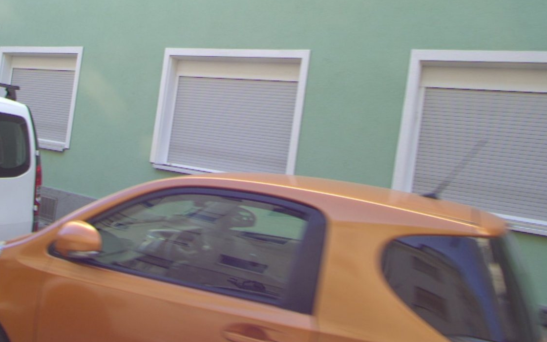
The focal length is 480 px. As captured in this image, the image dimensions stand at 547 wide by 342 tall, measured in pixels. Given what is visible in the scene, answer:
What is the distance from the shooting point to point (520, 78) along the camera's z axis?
205 inches

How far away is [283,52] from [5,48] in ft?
18.1

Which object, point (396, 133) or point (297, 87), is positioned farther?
point (297, 87)

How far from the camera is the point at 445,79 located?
5.50 meters

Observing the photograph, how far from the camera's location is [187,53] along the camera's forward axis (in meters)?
6.60

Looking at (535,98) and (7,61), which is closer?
(535,98)

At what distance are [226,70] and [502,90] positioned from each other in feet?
10.7

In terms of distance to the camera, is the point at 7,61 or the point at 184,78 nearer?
the point at 184,78

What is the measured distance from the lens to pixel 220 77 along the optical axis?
6.58m

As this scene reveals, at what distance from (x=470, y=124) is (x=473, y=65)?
586 millimetres

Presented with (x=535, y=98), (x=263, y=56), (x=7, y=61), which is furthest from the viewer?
(x=7, y=61)

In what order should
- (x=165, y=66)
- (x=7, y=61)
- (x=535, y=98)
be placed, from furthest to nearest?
(x=7, y=61), (x=165, y=66), (x=535, y=98)

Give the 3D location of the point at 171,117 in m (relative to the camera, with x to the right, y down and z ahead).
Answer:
(-1.51, -0.75, 6.89)

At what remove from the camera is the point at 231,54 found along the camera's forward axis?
248 inches

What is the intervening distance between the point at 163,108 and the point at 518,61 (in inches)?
170

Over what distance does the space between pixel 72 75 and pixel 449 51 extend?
5.80 meters

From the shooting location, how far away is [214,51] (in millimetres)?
6404

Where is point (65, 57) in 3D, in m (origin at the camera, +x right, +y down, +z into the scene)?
(-3.57, -1.86, 7.79)

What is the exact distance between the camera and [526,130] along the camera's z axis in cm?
520

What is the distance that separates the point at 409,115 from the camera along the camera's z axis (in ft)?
17.8

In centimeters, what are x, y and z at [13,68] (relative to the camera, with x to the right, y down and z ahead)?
(-485, -183, 838)

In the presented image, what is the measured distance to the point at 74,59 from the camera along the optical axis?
7.76 m

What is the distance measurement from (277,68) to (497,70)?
2.45 m
